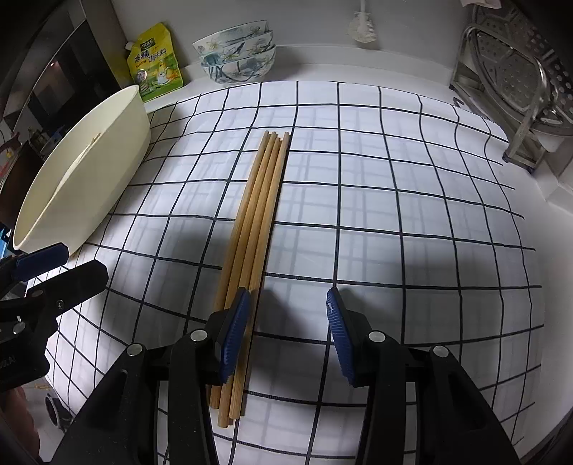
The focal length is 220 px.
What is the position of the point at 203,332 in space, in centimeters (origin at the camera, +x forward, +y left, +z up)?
(7.8, 3.4, -3.5)

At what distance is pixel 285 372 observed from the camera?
116 millimetres

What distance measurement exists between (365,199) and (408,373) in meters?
0.13

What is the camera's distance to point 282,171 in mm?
182

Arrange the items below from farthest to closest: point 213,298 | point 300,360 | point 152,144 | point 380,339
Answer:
point 152,144, point 213,298, point 300,360, point 380,339

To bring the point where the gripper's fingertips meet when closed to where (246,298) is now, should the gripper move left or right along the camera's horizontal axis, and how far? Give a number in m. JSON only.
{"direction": "left", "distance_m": 0.023}

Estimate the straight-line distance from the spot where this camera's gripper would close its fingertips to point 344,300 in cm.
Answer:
3.4

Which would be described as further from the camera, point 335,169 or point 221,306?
point 335,169

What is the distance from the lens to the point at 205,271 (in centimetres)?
15.0

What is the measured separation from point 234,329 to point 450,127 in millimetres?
283

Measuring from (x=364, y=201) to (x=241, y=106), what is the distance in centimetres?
19.4

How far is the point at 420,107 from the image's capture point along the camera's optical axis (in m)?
0.17

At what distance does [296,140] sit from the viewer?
0.650 ft

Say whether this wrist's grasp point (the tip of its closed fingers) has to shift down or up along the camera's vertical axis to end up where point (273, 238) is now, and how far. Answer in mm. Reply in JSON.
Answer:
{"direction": "up", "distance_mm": 40}

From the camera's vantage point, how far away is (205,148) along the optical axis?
0.692 feet

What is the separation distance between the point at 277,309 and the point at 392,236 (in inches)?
3.73

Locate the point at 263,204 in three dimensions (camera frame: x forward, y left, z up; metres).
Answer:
(0.164, 0.019, 0.030)

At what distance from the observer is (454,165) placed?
0.551ft

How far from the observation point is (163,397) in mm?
110

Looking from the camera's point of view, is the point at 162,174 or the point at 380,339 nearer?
the point at 380,339

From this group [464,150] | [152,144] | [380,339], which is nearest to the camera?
[380,339]

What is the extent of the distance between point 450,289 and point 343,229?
3.59 inches

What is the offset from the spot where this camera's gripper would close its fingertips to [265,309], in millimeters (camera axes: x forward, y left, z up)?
(5, 15, -4)

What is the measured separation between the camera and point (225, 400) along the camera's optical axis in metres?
0.11

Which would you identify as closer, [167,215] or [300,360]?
[300,360]

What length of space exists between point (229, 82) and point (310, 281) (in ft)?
0.99

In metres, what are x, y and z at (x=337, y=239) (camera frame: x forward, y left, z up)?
(0.149, -0.034, 0.003)
